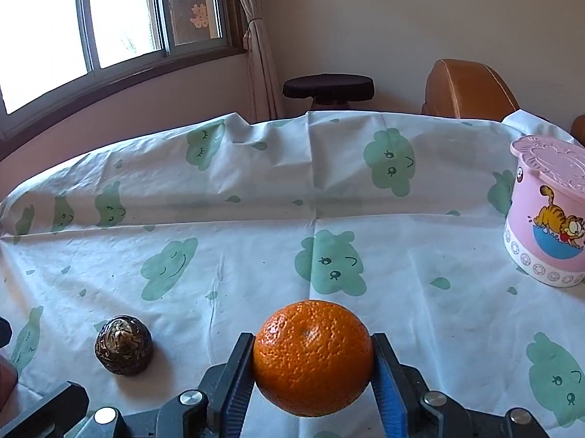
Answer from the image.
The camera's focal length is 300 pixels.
If the camera were centred on the pink cup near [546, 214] and should pan to centre the orange near [313, 357], which pan direction would be an error, left or right?

right

With x increasing toward the image's left edge, which of the dark wrinkled fruit near [124, 341] or the orange near [313, 357] has the larger x?

the dark wrinkled fruit

Which way, right or left in the image, would the dark wrinkled fruit near [124, 341] be shoved if the pink cup were pushed straight into it?

left

